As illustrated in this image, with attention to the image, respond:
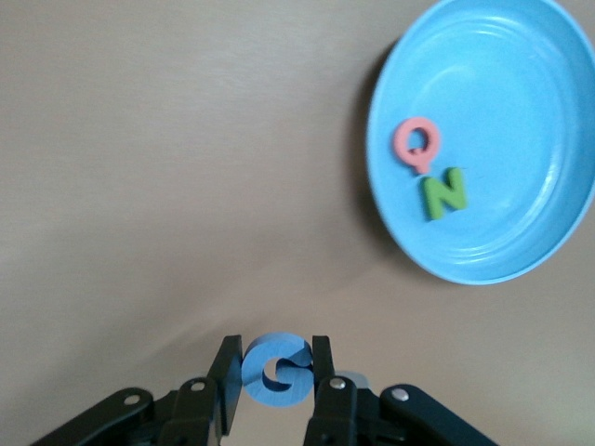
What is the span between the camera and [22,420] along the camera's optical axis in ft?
0.679

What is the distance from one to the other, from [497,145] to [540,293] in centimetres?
13.9

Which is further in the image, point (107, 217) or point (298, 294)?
point (298, 294)

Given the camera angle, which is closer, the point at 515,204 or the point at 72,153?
the point at 72,153

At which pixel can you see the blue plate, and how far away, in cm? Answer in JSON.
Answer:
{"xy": [482, 139], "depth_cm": 25.8}

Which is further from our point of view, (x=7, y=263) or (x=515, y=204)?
(x=515, y=204)

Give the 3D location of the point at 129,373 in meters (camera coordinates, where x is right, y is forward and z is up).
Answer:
(-0.105, 0.220, -0.092)

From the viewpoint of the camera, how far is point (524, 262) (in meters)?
0.273

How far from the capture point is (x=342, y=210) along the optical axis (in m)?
0.242

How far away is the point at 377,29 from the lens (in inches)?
9.08

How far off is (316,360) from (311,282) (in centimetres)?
11.0

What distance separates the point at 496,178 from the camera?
265 mm

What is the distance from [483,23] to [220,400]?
0.885 feet

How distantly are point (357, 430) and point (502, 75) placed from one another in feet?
0.854

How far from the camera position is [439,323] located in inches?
10.98

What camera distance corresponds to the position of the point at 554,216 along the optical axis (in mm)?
277

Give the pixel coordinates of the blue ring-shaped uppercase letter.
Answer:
[276,370]

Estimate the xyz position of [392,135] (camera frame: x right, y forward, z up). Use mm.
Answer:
(61, 234, 58)

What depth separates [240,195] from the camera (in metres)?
0.222
